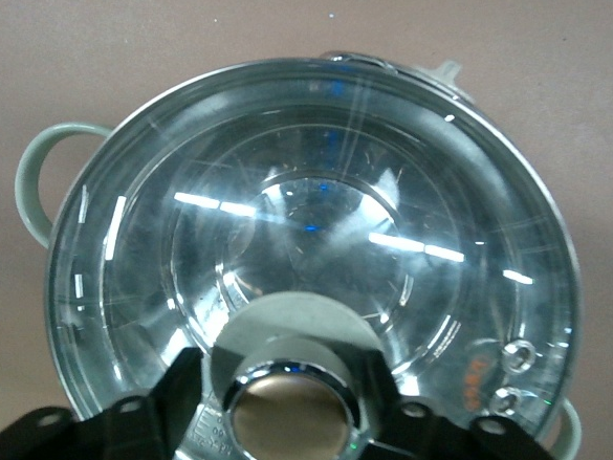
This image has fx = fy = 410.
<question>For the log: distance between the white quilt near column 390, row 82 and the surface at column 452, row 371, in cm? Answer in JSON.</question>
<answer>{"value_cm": null}</answer>
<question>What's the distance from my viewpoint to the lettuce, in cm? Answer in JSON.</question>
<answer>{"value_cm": null}</answer>
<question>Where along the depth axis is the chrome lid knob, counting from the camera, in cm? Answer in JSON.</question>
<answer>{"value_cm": 13.0}</answer>
